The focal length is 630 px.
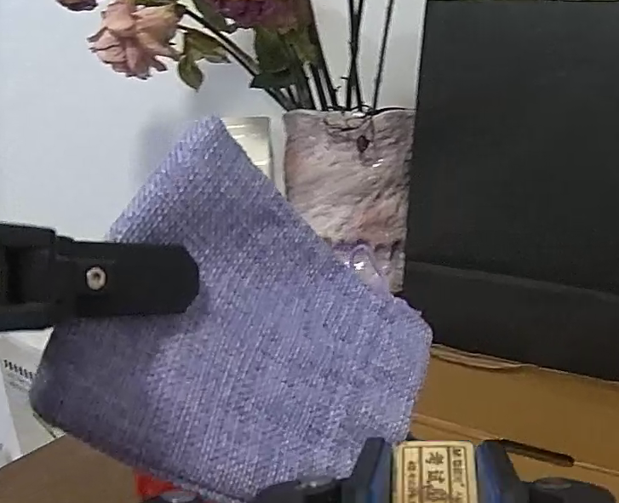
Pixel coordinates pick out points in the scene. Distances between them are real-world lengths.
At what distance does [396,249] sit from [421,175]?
2.52 inches

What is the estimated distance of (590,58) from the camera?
36.8 centimetres

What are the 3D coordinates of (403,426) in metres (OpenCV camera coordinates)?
(0.032, 0.061, 0.213)

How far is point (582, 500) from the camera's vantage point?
82 millimetres

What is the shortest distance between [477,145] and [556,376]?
17.1 centimetres

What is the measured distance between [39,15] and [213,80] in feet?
1.414

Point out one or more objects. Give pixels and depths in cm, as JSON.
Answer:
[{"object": "box", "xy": [602, 423], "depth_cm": 37.9}, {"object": "small yellow block", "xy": [436, 498], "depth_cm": 10.0}, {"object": "pouch", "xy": [236, 346], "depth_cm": 18.6}]

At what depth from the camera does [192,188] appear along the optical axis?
17.9 cm

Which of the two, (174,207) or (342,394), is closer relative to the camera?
(174,207)

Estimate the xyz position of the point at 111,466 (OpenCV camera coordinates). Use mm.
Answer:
(-151, 152, 430)

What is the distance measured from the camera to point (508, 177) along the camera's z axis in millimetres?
418

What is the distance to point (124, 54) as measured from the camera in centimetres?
45.2

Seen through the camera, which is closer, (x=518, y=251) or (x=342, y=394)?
(x=342, y=394)

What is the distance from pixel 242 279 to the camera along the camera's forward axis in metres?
0.192

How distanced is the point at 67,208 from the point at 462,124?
694 millimetres

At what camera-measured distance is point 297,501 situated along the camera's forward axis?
0.290ft

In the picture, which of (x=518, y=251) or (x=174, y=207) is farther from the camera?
(x=518, y=251)

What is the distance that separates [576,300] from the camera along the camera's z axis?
0.395 metres
